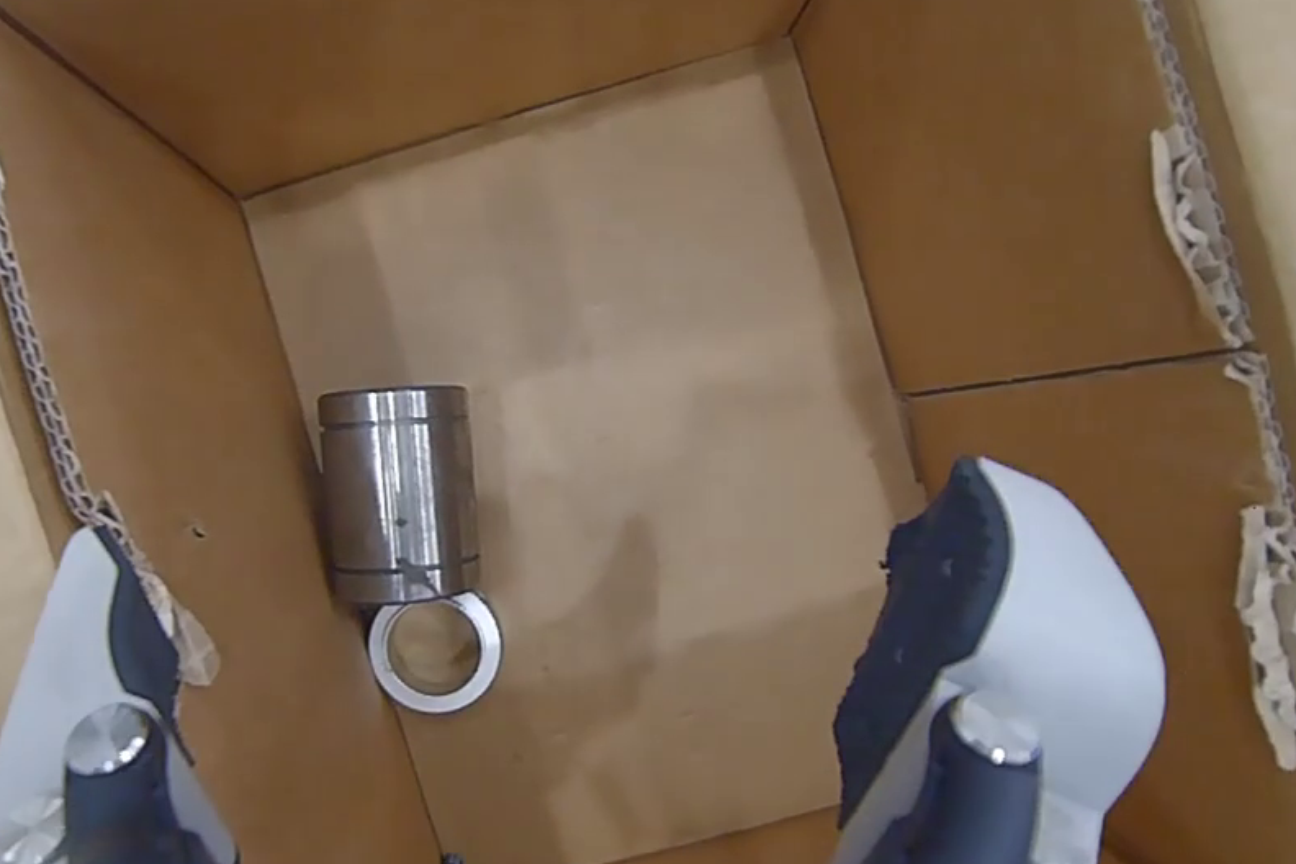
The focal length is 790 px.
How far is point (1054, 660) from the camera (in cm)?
7.5
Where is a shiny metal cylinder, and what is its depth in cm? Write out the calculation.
Location: (398, 460)
Edge pixels: (390, 387), (407, 601)
Size in pixels = sqrt((407 - 390)**2 + (601 - 387)**2) = 215 px
Physical size ~ 6.9 cm
Distance = focal length * physical size / size in pixels = 790 * 6.9 / 215 = 25.4 cm
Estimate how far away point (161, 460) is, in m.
0.18
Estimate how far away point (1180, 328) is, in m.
0.16
